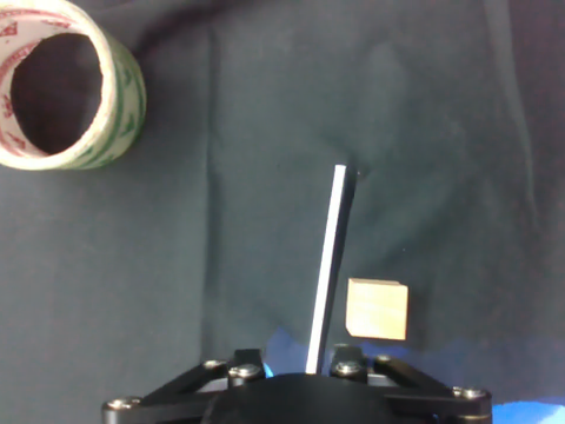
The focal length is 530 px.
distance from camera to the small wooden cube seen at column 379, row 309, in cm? That's 29.4 centimeters.
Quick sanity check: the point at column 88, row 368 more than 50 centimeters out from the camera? No
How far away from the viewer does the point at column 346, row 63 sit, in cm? 32.6 centimeters, roughly.
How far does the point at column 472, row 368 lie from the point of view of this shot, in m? Depth: 0.317 meters.
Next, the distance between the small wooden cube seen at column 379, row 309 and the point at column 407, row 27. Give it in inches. My estimate is 6.8 inches.
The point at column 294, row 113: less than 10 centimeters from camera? No
